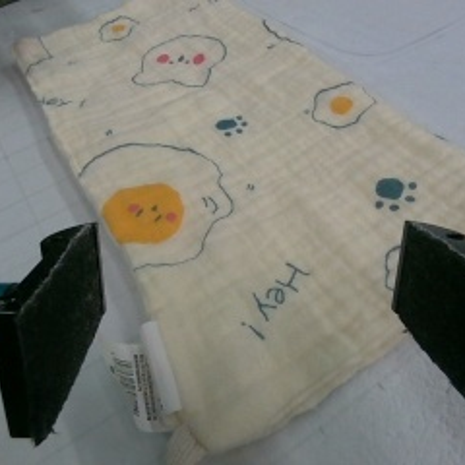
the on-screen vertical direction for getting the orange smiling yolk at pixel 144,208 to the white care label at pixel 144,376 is down
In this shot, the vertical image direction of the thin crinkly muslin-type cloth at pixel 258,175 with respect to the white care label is up.
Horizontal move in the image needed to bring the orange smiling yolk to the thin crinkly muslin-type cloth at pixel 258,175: right.
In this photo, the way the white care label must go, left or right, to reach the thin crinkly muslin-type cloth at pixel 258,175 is right.
